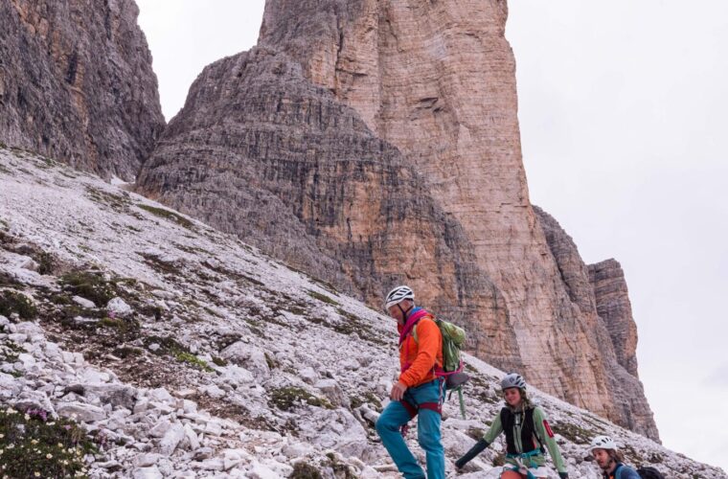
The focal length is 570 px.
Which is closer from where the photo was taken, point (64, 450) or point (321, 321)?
point (64, 450)

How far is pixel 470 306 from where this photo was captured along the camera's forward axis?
65750mm

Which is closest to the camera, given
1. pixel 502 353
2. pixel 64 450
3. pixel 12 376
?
pixel 64 450

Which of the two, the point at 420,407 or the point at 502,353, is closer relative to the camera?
the point at 420,407

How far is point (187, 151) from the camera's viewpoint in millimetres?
62875

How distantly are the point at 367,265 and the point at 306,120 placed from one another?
20.6 meters

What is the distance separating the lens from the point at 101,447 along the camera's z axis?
5.99 metres

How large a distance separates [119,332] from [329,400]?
391 centimetres

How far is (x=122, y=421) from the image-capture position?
6.49m

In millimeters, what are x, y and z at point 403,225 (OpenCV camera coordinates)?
(4500, -1572, 64938)

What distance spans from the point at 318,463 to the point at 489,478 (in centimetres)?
353

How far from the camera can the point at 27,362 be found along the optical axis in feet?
23.2

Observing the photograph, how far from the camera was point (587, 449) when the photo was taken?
16891 millimetres

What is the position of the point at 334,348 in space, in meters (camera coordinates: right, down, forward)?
(-0.90, 3.34, 17.62)

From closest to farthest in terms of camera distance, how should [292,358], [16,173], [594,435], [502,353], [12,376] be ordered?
[12,376] → [292,358] → [594,435] → [16,173] → [502,353]

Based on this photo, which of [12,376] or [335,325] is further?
[335,325]

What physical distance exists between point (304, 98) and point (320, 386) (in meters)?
64.4

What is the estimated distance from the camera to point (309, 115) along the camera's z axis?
233 ft

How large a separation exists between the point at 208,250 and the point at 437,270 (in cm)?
3755

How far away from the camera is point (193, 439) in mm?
6617

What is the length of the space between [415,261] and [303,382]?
53.7 m

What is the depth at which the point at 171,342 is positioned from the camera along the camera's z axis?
10.3 m

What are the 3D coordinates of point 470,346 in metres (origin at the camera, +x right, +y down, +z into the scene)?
(11.35, 11.35, 60.94)
